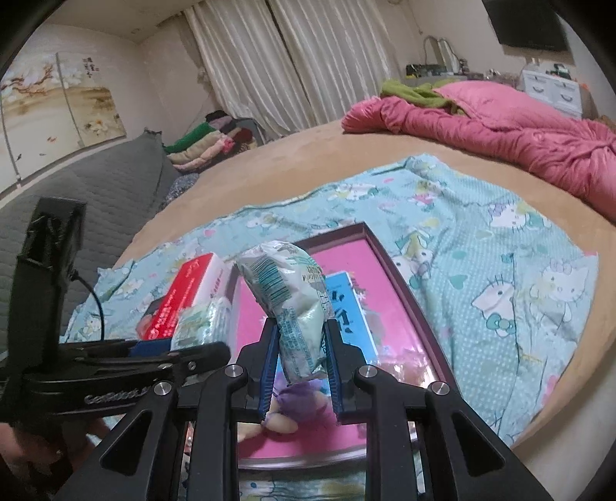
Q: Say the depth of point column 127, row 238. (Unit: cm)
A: 96.1 cm
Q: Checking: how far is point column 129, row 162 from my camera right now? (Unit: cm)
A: 113.7 cm
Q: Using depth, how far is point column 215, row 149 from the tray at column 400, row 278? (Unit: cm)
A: 191.7 cm
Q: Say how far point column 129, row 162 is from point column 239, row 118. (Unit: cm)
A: 153.8 cm
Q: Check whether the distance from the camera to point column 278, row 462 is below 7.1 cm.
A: no
